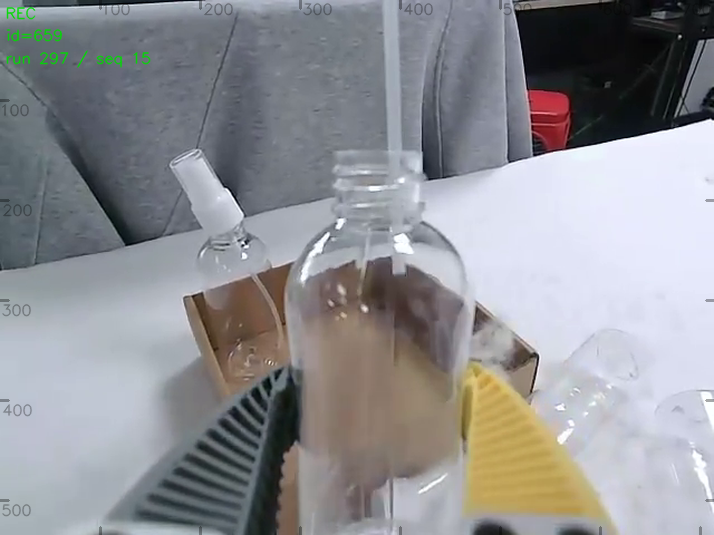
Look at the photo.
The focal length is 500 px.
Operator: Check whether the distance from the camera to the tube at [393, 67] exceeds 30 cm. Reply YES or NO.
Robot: YES
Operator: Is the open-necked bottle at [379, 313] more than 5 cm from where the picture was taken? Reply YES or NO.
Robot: YES
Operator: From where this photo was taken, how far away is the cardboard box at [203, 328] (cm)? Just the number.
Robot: 31.9
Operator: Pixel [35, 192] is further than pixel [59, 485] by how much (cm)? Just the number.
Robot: 17.6
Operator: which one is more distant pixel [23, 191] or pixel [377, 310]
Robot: pixel [23, 191]
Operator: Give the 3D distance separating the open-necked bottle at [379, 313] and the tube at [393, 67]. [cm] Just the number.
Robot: 44.3
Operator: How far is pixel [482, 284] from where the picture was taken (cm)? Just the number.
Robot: 40.8
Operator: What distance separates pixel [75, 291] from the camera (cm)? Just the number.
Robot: 45.0
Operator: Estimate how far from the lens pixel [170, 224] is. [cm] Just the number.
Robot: 53.6
